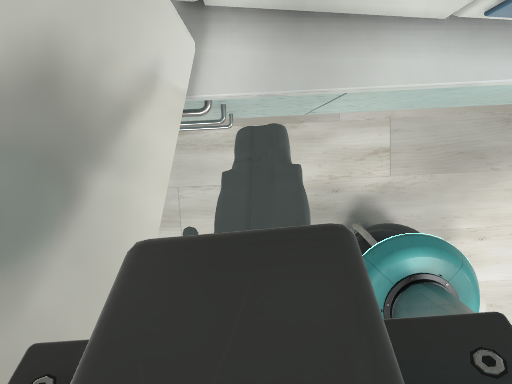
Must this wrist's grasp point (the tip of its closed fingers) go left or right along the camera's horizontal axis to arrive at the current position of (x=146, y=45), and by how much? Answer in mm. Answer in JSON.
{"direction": "left", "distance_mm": 63}

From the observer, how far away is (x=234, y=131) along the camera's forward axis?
51.20 inches

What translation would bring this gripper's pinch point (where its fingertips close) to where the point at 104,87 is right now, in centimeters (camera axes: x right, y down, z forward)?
(-6.9, -2.4, -0.1)

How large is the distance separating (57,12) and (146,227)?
208mm

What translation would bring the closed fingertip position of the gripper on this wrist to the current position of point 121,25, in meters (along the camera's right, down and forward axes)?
(-0.063, -0.052, 0.002)

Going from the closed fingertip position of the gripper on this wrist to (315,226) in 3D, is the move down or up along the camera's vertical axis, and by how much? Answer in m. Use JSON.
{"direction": "down", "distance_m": 0.026}

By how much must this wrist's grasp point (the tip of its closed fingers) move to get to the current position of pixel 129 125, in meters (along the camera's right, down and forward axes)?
(-0.073, -0.015, 0.043)

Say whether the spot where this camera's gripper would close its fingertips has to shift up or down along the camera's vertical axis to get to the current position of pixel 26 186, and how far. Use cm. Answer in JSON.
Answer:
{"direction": "down", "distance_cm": 2.0}

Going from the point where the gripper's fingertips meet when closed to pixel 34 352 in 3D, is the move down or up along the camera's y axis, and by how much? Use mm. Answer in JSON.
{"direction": "down", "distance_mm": 49}

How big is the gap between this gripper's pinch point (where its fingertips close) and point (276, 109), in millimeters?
786

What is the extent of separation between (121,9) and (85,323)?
0.537 feet

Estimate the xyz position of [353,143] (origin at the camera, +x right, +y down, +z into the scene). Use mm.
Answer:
(336, -167, 1309)

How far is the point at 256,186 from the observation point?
121 millimetres

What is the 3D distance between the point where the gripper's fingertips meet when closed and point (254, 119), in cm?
115.1

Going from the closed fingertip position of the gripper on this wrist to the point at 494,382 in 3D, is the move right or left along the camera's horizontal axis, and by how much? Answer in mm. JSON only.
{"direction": "right", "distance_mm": 30}

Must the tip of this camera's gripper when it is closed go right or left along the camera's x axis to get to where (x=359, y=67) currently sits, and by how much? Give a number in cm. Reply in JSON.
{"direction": "right", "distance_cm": 10.7}

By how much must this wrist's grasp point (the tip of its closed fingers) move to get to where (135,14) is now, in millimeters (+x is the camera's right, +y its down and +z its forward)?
(-61, -63, 15)

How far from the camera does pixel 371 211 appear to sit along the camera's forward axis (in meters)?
1.341

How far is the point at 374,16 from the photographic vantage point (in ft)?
1.303

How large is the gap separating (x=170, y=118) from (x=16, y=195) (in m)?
0.194
